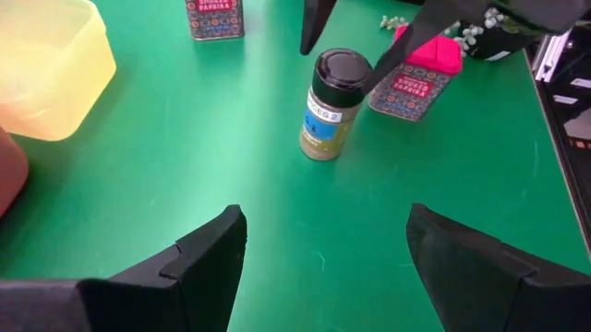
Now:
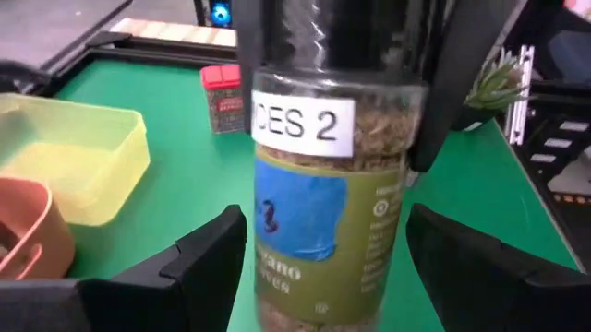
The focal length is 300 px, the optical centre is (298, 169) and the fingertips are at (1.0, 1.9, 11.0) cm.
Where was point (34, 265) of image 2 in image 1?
out of view
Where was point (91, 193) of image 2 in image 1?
[40, 100]
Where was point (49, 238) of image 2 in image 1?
out of view
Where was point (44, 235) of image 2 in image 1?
out of view
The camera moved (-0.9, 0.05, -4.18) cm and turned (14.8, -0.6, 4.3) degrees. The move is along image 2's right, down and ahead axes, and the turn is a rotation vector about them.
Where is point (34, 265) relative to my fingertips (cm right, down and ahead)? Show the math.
Same point in image 1: out of view, so can't triangulate
Depth: about 23.3 cm
Right of the camera: about -20.8 cm
Down from the camera: about 7.6 cm
From the fingertips = (right, down, depth) - fingertips = (-20.8, 7.6, 23.3) - (1.0, 1.9, 11.0) = (-21.8, 5.7, 12.3) cm
Between the fingers? no
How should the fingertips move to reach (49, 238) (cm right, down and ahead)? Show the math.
Same point in image 1: out of view, so can't triangulate
Depth: about 24.3 cm
Right of the camera: about -20.5 cm
Down from the camera: about 5.7 cm
From the fingertips = (right, down, depth) - fingertips = (-20.5, 5.7, 24.3) - (1.0, 1.9, 11.0) = (-21.5, 3.8, 13.3) cm
Between the fingers? no
